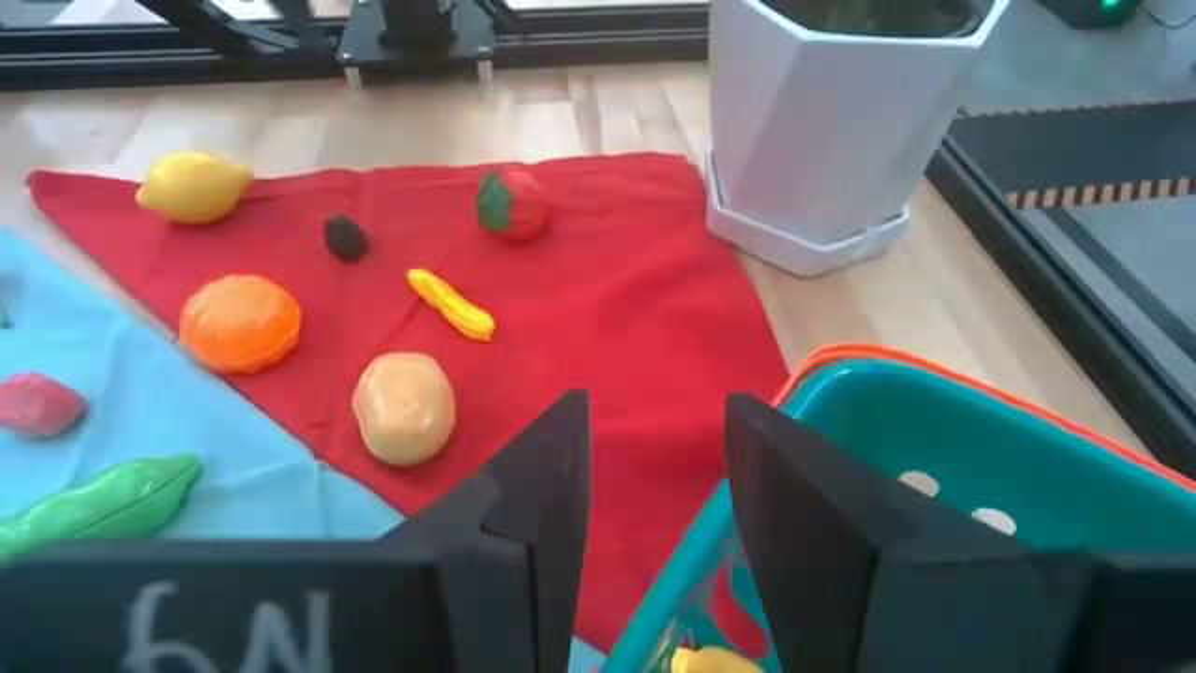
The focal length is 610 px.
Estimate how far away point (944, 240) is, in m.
0.383
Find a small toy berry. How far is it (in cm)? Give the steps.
Location: (512, 195)
Edge pixels: (512, 167), (512, 240)
Apparent size = 240 - 167 = 73 px
True size: about 4.2 cm
Depth = focal length * true size / apparent size = 610 * 4.2 / 73 = 35.1 cm
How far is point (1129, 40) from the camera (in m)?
2.498
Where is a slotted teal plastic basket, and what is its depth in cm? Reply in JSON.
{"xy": [916, 421], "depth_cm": 21.0}
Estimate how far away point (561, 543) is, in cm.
7.9
